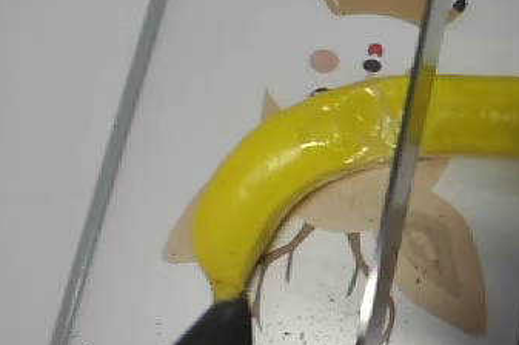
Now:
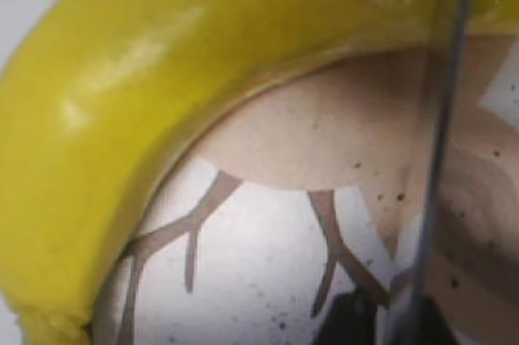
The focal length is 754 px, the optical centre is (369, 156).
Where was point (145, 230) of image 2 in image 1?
[269, 250]
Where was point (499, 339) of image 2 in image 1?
[441, 311]
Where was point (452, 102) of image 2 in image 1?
[415, 190]
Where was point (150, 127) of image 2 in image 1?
[274, 198]
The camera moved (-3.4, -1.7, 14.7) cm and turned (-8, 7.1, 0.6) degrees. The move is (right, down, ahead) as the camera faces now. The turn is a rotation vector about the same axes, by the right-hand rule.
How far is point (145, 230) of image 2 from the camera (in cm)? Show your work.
Match in image 1: (269, 250)
Lens distortion: small
Without the rotation = (269, 250) rotated by (8, -7.1, -0.6) degrees = (173, 147)
Shift in y = 147 − 230 = -83 px
Pixels from centre = 147 − 156 = -9 px
Depth = (focal length × move down − pixels from centre × move ahead) / shift = (754 × (-1.7) − (-9) × 14.7) / (-83) = (-1281.8 − (-132.3)) / (-83) = -1149.5 / (-83) = 13.8 cm
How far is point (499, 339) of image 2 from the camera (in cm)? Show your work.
Match in image 1: (441, 311)
Lens distortion: small
Without the rotation = (441, 311) rotated by (8, -7.1, -0.6) degrees = (348, 203)
Shift in x = 348 − 499 = -151 px
Pixels from centre = 348 − 369 = -21 px
Depth = (focal length × move right − pixels from centre × move ahead) / shift = (754 × (-3.4) − (-21) × 14.7) / (-151) = (-2563.6 − (-308.7)) / (-151) = -2254.9 / (-151) = 14.9 cm
